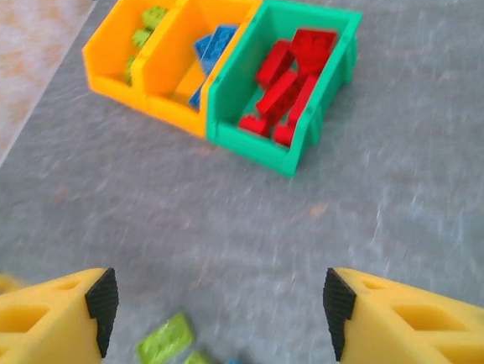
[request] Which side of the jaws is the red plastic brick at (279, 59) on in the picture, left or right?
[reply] Right.
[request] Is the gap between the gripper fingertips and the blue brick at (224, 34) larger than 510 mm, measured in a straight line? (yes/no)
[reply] No.
